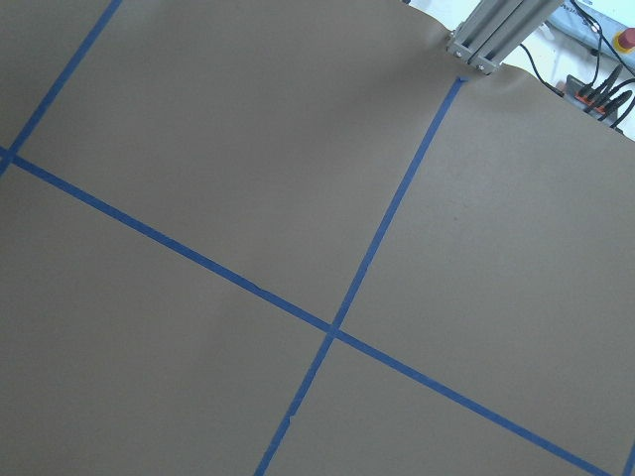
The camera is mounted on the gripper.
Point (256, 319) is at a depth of 51.0 cm.
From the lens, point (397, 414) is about 51.8 cm away.
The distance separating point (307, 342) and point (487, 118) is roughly 35.5 cm.
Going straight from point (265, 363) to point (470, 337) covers 24.0 cm.
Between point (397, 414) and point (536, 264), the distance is 24.8 cm.
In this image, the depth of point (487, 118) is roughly 57.9 cm.
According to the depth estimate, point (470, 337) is 54.2 cm from the camera.
